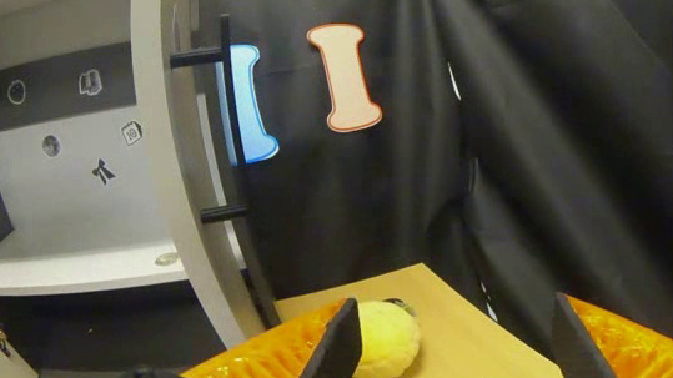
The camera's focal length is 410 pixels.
**What's the distance between the yellow plush toy located at (387, 338) and the surface at (373, 196)? Report lengths in centimetres. A rough figure will do.**
52 cm

**Please report the distance between the lens and the yellow plush toy located at (387, 338). Report lengths in centimetres. A rough figure will do.**
63 cm

**Please compare the surface at (550, 161) and the surface at (373, 196) and say which is nearer to the camera.**
the surface at (550, 161)

